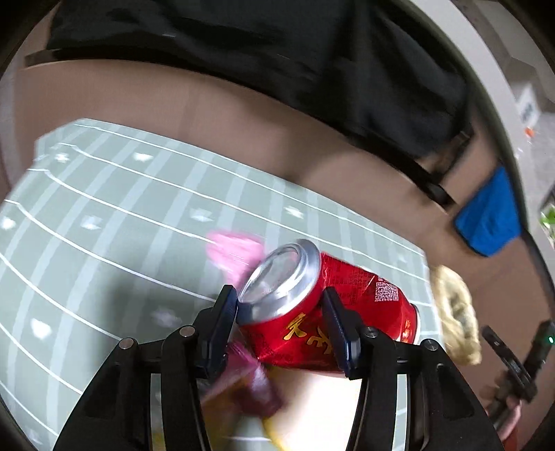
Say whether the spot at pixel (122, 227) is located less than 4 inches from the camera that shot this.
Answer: no
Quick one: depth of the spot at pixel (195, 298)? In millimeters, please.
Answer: 139
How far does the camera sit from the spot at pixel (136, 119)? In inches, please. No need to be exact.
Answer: 8
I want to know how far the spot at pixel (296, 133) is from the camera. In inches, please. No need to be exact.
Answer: 9
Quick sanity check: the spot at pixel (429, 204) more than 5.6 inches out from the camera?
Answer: yes
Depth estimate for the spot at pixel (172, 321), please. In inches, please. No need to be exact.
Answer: 5
